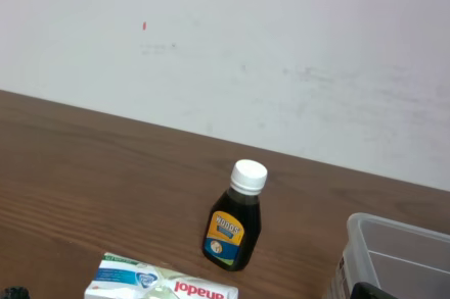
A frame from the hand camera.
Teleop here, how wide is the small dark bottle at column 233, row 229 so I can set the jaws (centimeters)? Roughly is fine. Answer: ~5 cm
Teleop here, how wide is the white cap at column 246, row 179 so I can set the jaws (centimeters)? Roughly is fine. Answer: ~3 cm
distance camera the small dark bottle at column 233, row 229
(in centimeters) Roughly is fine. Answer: ~31 cm
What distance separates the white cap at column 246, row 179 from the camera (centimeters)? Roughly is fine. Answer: ~29 cm
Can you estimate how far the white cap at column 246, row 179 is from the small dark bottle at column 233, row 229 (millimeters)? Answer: ~53 mm
